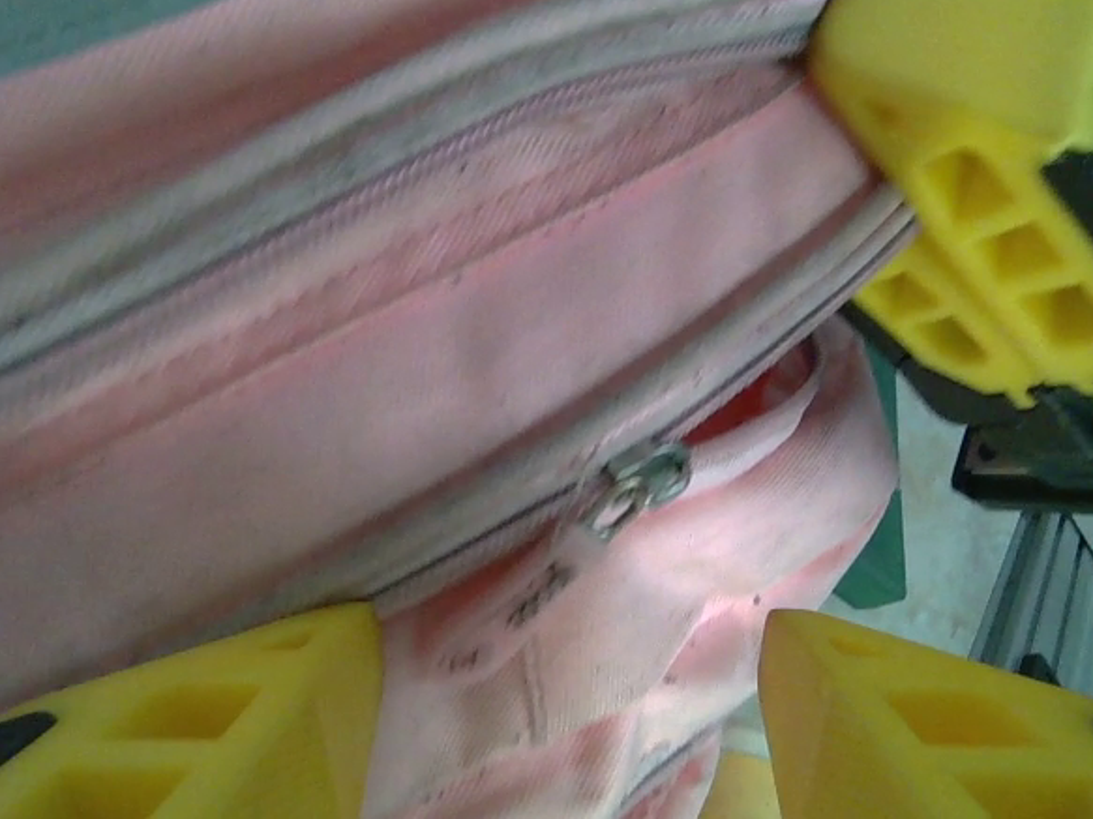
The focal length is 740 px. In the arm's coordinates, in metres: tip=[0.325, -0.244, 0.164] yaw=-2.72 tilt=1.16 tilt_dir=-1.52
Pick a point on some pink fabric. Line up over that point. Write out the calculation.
Pink fabric: pixel (638, 658)
Spot straight below the gripper: (502, 663)
Offset right in the picture ~ 0.026 m
Offset up in the picture ~ 0.004 m
Picture right, in the arm's axes = (cos(yaw), sin(yaw)) = (cos(-2.72), sin(-2.72)) = (-0.912, -0.409)
Picture up, in the arm's axes = (-sin(yaw), cos(yaw)) = (0.409, -0.912)
Move = offset right * picture right + offset up * picture up = 0.026 * (-0.912, -0.409) + 0.004 * (0.409, -0.912) = (-0.022, -0.014) m
Target = tip + move = (0.325, -0.244) + (-0.022, -0.014) = (0.303, -0.258) m
Length of the move = sqrt((-0.022)**2 + (-0.014)**2) = 0.026 m
Already lined up (within 0.02 m)? 0.026 >= 0.02, so no
